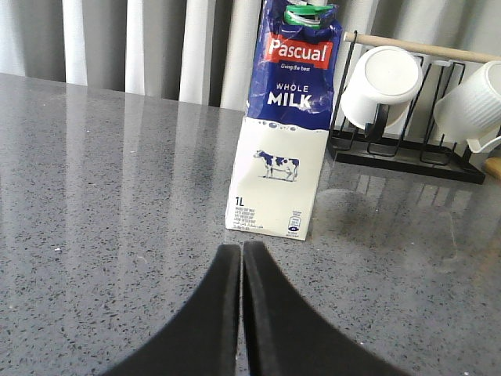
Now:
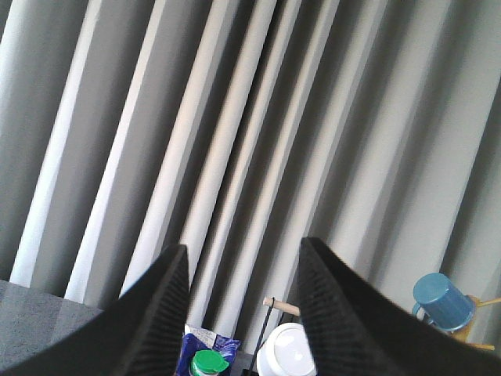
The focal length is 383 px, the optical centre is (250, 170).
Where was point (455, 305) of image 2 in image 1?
out of view
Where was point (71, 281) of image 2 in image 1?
[128, 72]
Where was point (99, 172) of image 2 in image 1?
out of view
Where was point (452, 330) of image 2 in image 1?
out of view
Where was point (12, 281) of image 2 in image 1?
[69, 81]
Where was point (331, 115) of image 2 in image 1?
out of view
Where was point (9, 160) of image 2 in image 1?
out of view
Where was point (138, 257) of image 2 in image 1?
[191, 34]
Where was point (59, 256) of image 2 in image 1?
[108, 48]
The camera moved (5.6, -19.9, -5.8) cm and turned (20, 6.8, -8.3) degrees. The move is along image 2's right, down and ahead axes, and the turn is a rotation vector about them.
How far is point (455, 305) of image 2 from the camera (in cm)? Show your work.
Match in image 1: out of view, so can't triangulate
Depth ≈ 63.9 cm
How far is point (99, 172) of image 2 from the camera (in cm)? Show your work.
Match in image 1: out of view, so can't triangulate
Depth ≈ 84.6 cm
